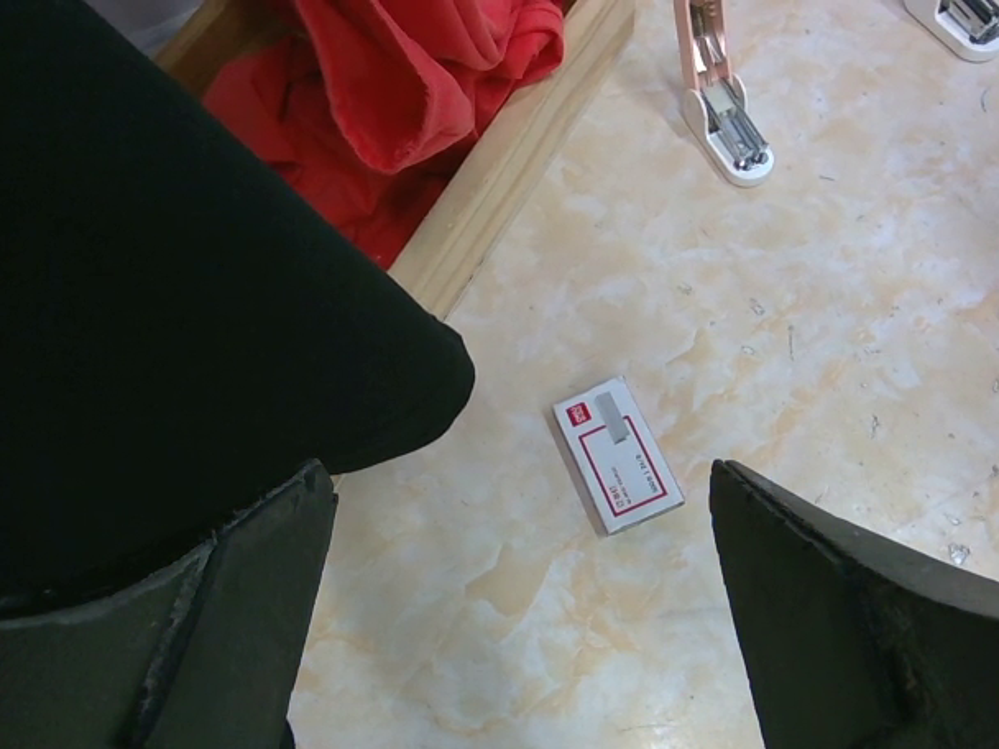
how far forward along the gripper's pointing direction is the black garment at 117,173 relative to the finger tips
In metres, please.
0.006 metres
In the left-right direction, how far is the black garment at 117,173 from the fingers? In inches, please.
Left: 2.4 inches
